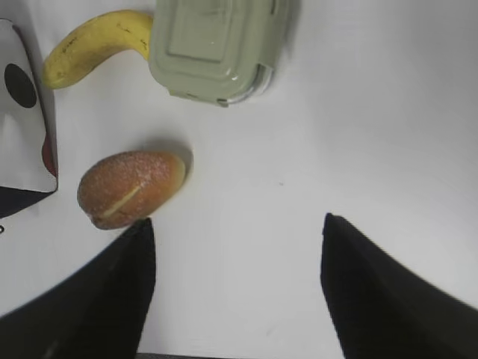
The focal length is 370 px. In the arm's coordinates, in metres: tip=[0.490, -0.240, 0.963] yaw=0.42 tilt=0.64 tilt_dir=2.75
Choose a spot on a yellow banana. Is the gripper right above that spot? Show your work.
Yellow banana: at (115, 31)
Spot straight below the gripper: (338, 202)
Offset right in the image ≈ -0.201 m
Offset up in the image ≈ 0.156 m
Image right, in the arm's axes = (cos(yaw), sin(yaw)) = (cos(0.42), sin(0.42)) = (0.913, 0.408)
Image up, in the arm's axes = (-sin(yaw), cos(yaw)) = (-0.408, 0.913)
Move = offset right × image right + offset up × image up = -0.201 × (0.913, 0.408) + 0.156 × (-0.408, 0.913) = (-0.247, 0.060) m
Target = tip + move = (0.490, -0.240) + (-0.247, 0.060) = (0.243, -0.180) m
Distance to move = √((-0.247)² + 0.060²) = 0.254 m
Lined up (within 0.02 m)? 0.254 ≥ 0.02, so no
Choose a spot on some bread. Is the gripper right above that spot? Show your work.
Bread: at (125, 187)
Spot straight below the gripper: (338, 202)
Offset right in the image ≈ -0.163 m
Offset up in the image ≈ 0.012 m
Image right, in the arm's axes = (cos(yaw), sin(yaw)) = (cos(0.42), sin(0.42)) = (0.913, 0.408)
Image up, in the arm's axes = (-sin(yaw), cos(yaw)) = (-0.408, 0.913)
Move = offset right × image right + offset up × image up = -0.163 × (0.913, 0.408) + 0.012 × (-0.408, 0.913) = (-0.154, -0.056) m
Target = tip + move = (0.490, -0.240) + (-0.154, -0.056) = (0.336, -0.296) m
Distance to move = √((-0.154)² + (-0.056)²) = 0.164 m
Lined up (within 0.02 m)? 0.164 ≥ 0.02, so no
